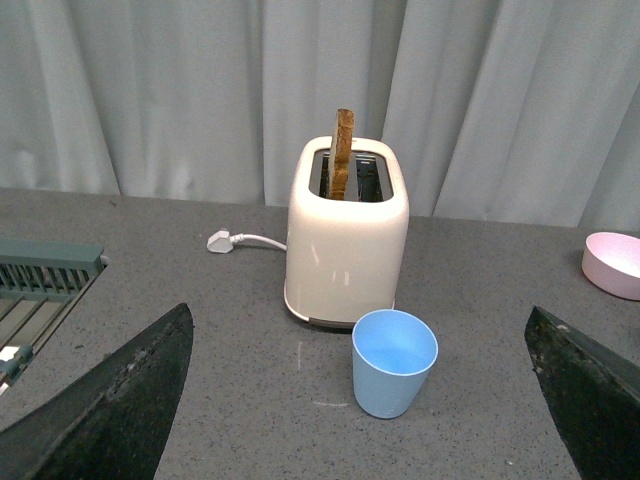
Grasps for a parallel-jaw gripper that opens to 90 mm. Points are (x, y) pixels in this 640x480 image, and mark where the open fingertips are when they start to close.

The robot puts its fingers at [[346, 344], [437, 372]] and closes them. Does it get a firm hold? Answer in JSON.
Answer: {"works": true}

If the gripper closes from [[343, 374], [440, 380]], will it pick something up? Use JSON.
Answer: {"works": true}

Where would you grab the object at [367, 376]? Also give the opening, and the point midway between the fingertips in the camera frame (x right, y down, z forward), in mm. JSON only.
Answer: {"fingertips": [[343, 348], [438, 373]], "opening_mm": 90, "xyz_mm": [66, 108, 376]}

